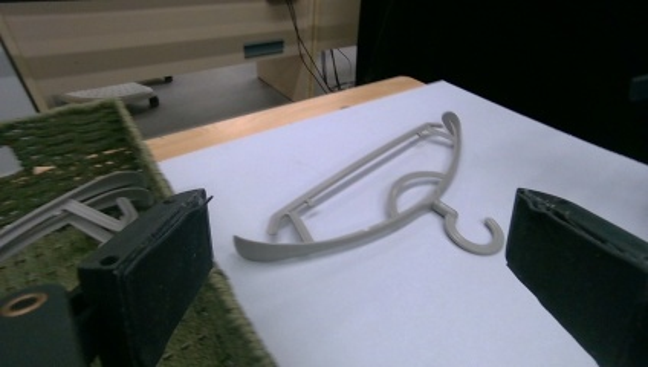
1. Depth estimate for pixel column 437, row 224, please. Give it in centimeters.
Pixel column 437, row 224 sits about 37.1 cm away.
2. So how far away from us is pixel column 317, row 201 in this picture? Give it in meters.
Its depth is about 0.386 m.
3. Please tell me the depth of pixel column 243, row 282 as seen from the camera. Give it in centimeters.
I'd say 29.5 cm.
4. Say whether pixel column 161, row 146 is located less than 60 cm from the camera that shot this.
Yes
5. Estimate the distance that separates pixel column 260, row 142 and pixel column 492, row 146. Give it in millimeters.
approx 356 mm
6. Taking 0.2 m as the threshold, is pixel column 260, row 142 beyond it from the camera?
Yes
